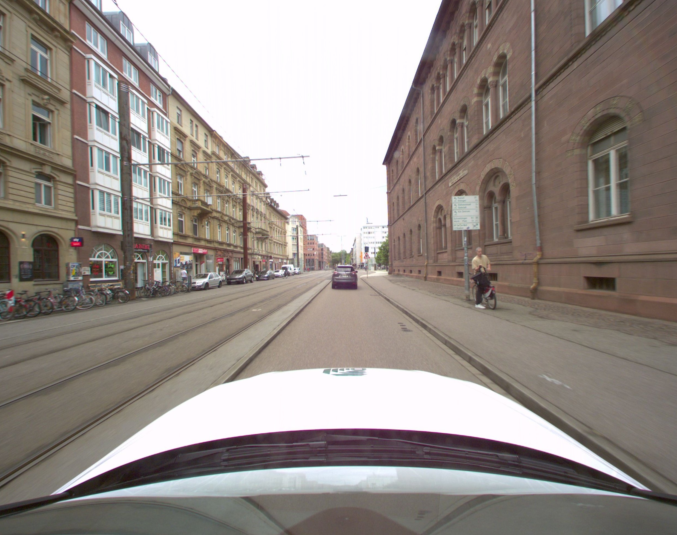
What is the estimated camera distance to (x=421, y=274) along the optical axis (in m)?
23.5

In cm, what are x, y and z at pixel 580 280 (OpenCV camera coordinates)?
(703, 38, 767)

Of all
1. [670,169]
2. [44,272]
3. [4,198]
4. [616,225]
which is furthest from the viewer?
[44,272]

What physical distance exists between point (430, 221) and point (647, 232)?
15.4 meters

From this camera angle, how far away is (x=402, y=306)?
366 inches

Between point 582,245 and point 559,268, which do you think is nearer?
point 582,245

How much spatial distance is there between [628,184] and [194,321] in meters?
11.4

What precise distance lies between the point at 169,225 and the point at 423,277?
76.5 ft

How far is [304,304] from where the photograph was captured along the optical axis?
9.97 m

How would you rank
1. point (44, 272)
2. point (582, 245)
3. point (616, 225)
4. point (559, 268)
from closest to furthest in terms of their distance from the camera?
point (616, 225) → point (582, 245) → point (559, 268) → point (44, 272)

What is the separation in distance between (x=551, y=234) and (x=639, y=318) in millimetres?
3875

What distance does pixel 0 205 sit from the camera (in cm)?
1284

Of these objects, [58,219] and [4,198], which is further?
[58,219]

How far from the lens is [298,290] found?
15684 mm

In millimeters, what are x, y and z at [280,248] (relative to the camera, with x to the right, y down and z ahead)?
(-14792, -4857, 67615)

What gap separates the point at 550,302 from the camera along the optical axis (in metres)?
8.24

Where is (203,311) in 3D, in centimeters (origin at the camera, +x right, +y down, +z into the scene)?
(-420, 135, 831)

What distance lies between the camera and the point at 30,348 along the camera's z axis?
493 cm

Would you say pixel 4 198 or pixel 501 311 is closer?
pixel 501 311

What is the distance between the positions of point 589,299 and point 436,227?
13700 millimetres

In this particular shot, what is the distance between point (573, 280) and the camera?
7.90m

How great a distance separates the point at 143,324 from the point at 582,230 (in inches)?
487

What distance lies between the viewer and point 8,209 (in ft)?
43.3
